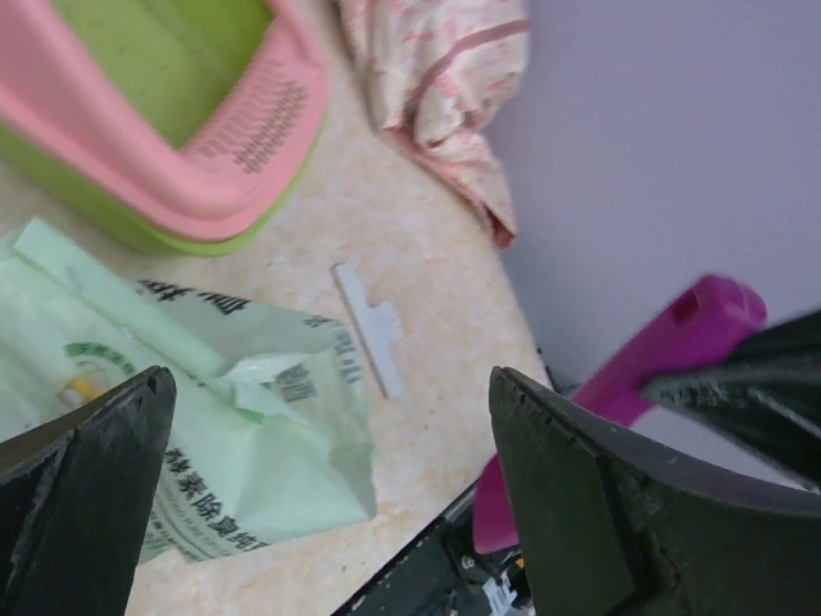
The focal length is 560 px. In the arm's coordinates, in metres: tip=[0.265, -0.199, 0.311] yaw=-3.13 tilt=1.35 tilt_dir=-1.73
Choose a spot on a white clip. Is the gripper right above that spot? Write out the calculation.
White clip: pixel (375, 320)
Where the gripper would land: (61, 483)
Gap right in the image ≈ 0.280 m
Gap up in the image ≈ 0.189 m
Image right, in the arm's axes = (cos(yaw), sin(yaw)) = (cos(-3.13), sin(-3.13)) = (-1.000, -0.012)
Image up, in the arm's axes = (-sin(yaw), cos(yaw)) = (0.012, -1.000)
Move = gap right · image right + gap up · image up = 0.280 · (-1.000, -0.012) + 0.189 · (0.012, -1.000) = (-0.278, -0.192) m
Target = tip + move = (0.265, -0.199) + (-0.278, -0.192) = (-0.013, -0.391) m
Length of the move = √((-0.278)² + (-0.192)²) = 0.338 m
Lined up (within 0.02 m)? 0.338 ≥ 0.02, so no
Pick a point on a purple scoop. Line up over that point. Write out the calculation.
Purple scoop: pixel (715, 315)
Where the gripper would land: (61, 483)
Gap right in the image ≈ 0.134 m
Gap up in the image ≈ 0.035 m
Image right, in the arm's axes = (cos(yaw), sin(yaw)) = (cos(-3.13), sin(-3.13)) = (-1.000, -0.012)
Image up, in the arm's axes = (-sin(yaw), cos(yaw)) = (0.012, -1.000)
Move = gap right · image right + gap up · image up = 0.134 · (-1.000, -0.012) + 0.035 · (0.012, -1.000) = (-0.134, -0.037) m
Target = tip + move = (0.265, -0.199) + (-0.134, -0.037) = (0.131, -0.236) m
Length of the move = √((-0.134)² + (-0.037)²) = 0.139 m
Already lined up (within 0.02 m)? 0.139 ≥ 0.02, so no
